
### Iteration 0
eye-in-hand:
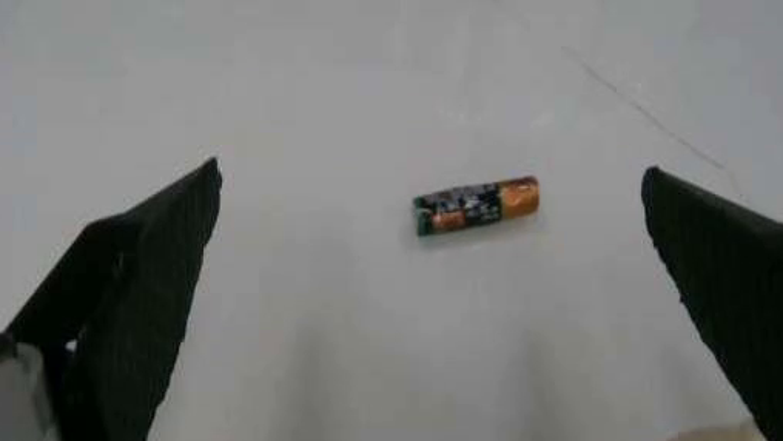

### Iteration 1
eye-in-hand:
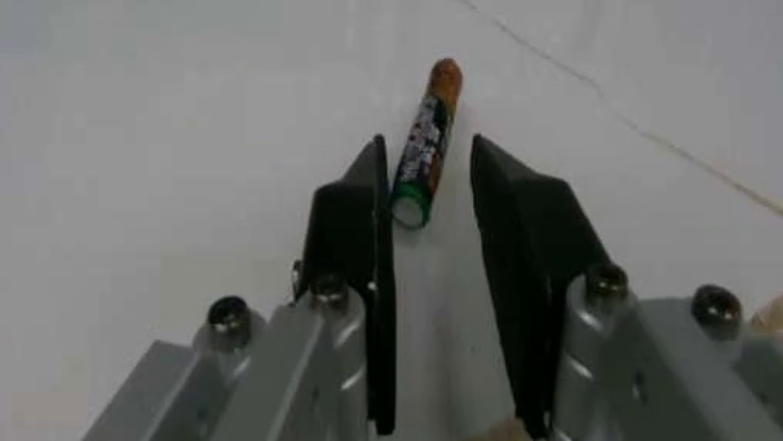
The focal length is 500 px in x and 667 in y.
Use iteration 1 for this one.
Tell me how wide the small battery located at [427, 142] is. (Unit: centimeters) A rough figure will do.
1 cm
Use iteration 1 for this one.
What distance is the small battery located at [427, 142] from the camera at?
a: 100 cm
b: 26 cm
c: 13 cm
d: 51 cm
c
